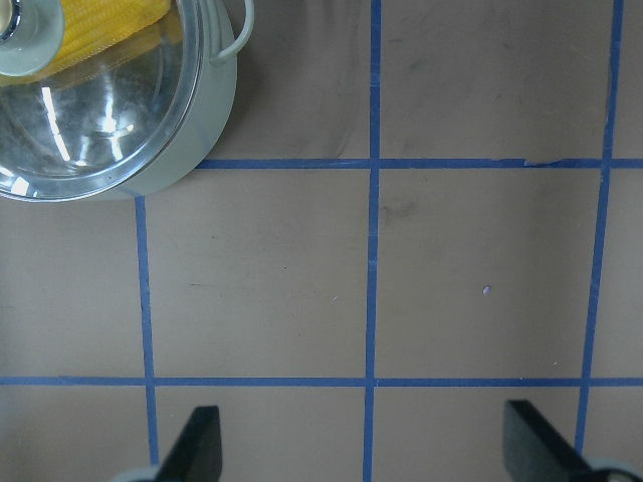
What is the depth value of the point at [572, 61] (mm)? The depth of the point at [572, 61] is 453mm.
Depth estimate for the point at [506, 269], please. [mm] From the lens, the point at [506, 269] is about 488mm away.
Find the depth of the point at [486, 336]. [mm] The point at [486, 336] lies at roughly 500mm from the camera.
